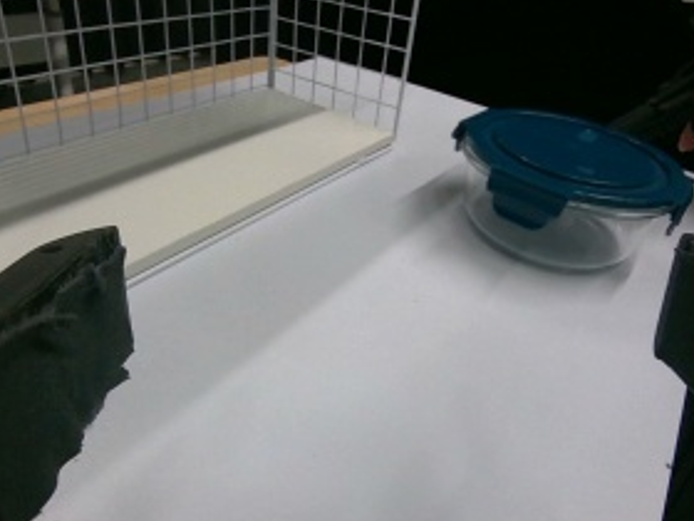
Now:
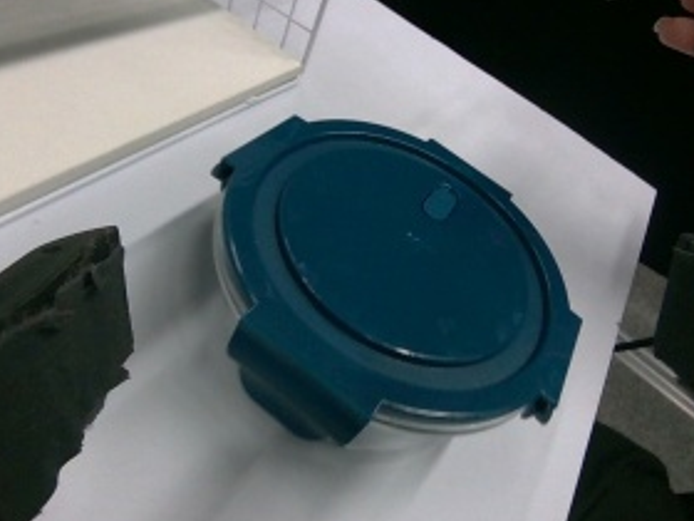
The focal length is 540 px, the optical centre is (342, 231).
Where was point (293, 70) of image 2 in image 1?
[388, 137]
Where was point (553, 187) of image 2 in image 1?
hidden
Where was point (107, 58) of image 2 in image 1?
[260, 145]
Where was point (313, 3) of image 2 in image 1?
[391, 100]
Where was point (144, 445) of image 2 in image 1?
[338, 349]
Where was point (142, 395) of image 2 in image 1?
[330, 324]
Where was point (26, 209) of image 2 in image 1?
[229, 231]
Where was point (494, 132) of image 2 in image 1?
hidden
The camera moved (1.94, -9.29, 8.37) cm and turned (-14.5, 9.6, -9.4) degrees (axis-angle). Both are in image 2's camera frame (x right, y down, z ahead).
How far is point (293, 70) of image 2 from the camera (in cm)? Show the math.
In image 1: (388, 137)
Lens distortion: small
Corrected for the turn = (388, 137) rotated by (14.5, -9.6, 9.4) degrees = (325, -11)
Parallax in y = -11 - 70 = -81 px
Pixels from centre = -11 - 231 = -242 px
Depth = (focal length * move down - pixels from centre * move ahead) / parallax = (540 * (-9.29) - (-242) * 8.37) / (-81) = (-5016.6 - (-2025.54)) / (-81) = -2991.06 / (-81) = 36.9 cm
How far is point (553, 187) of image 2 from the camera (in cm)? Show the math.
In image 1: hidden, so can't triangulate
Depth by eye: about 42.1 cm
